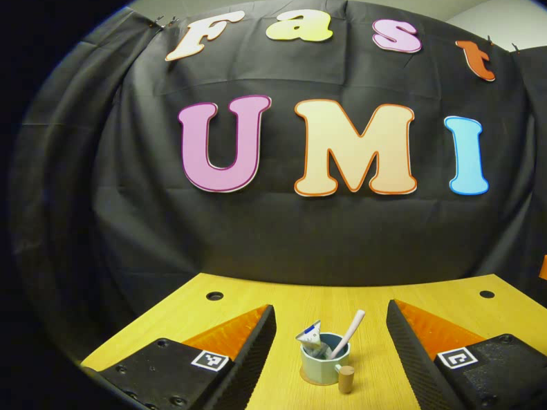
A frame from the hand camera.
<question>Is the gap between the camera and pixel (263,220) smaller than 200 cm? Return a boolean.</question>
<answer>true</answer>
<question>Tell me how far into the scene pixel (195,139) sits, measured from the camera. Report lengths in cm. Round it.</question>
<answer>59</answer>
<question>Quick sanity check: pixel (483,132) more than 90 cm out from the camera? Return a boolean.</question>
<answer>false</answer>
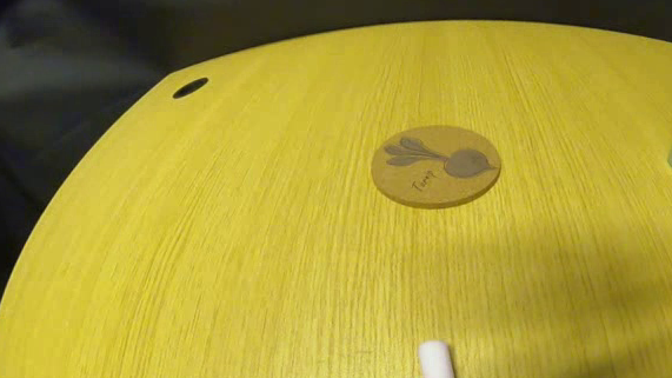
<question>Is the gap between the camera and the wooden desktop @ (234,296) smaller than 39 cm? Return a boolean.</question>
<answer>true</answer>
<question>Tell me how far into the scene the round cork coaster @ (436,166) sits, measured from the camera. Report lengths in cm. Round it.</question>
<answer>21</answer>
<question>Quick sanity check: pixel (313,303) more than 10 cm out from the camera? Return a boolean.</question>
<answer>true</answer>
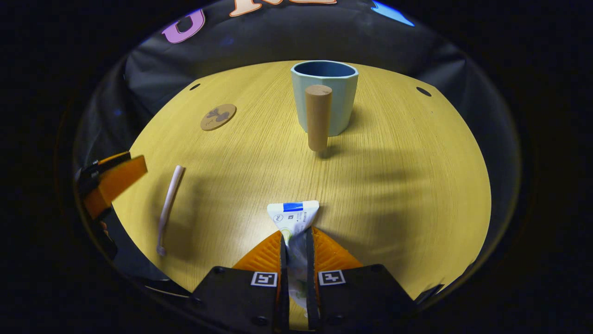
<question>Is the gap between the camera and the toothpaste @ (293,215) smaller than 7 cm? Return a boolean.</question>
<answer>false</answer>
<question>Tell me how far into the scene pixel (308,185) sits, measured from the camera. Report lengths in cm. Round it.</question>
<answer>17</answer>
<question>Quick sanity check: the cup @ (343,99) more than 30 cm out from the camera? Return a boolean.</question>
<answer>false</answer>
